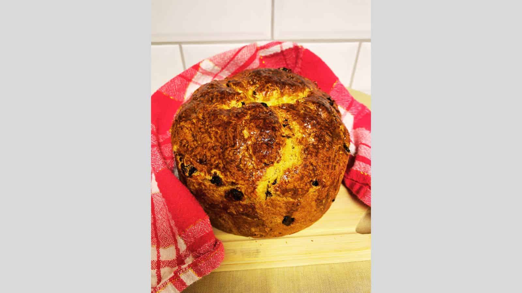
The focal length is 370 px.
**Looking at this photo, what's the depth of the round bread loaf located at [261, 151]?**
About 39.8 cm.

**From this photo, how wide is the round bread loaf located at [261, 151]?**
About 20.0 cm.

